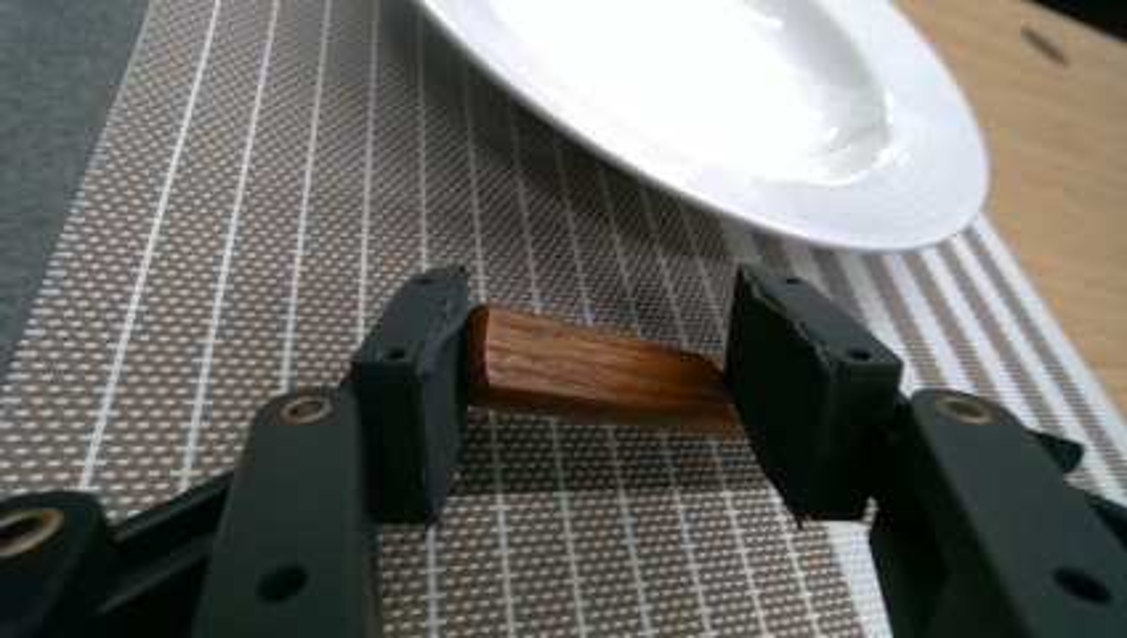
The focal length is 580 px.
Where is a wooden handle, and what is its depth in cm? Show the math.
Pixel: (548, 365)
Endpoints: (599, 422), (610, 332)
Apparent size = sqrt((610 - 599)^2 + (422 - 332)^2) = 91 px
Physical size: about 1.6 cm
Depth = focal length * physical size / apparent size = 580 * 1.6 / 91 = 10.2 cm
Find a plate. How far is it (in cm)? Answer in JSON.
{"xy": [780, 107], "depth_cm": 21.2}
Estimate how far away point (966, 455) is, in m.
0.06
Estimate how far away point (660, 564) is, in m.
0.11
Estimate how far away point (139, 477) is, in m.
0.09
